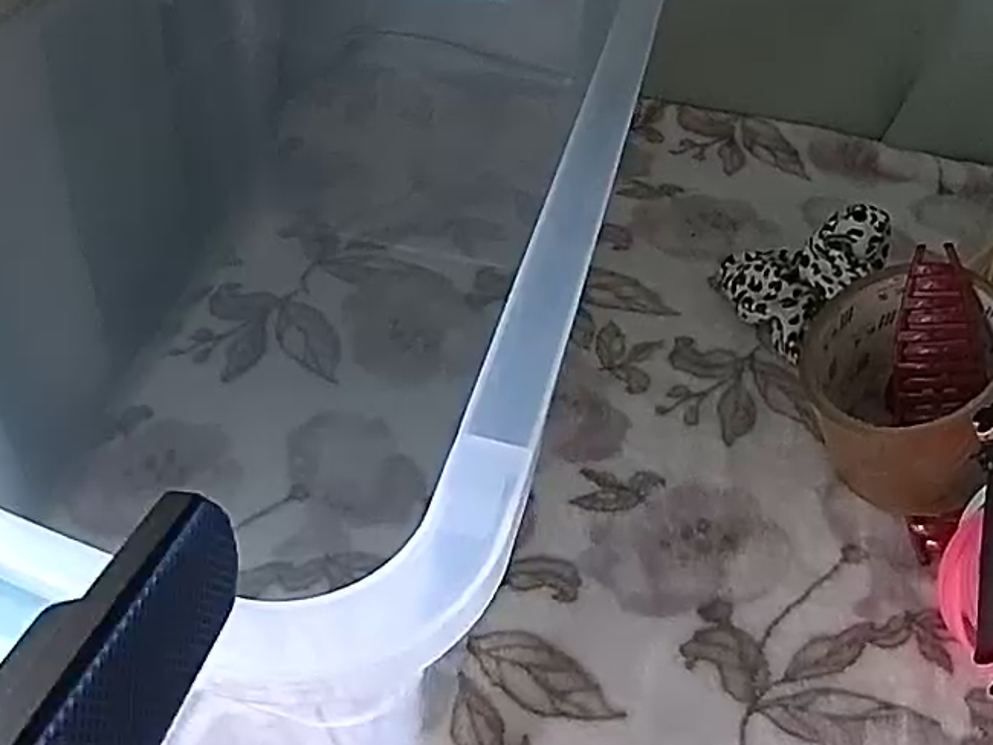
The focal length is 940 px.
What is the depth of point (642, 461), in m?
0.355
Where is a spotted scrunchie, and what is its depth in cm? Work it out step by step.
Location: (778, 289)
Edge pixels: (749, 320), (860, 203)
Size in the image = sqrt((860 - 749)^2 + (320 - 203)^2) = 161 px
Real size: about 6.9 cm
Distance from the camera = focal length * real size / size in the image = 940 * 6.9 / 161 = 40.3 cm
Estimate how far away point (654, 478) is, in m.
0.350
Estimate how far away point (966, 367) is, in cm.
34.2
